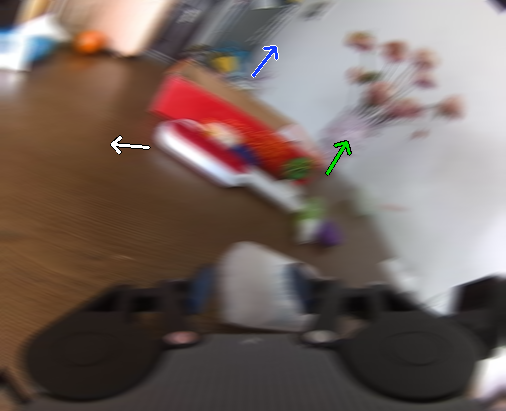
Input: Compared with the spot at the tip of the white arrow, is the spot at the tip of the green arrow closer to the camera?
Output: No
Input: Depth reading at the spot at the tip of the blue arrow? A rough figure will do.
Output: Approximately 215 centimetres
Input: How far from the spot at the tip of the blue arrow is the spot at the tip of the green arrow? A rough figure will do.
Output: Approximately 212 centimetres
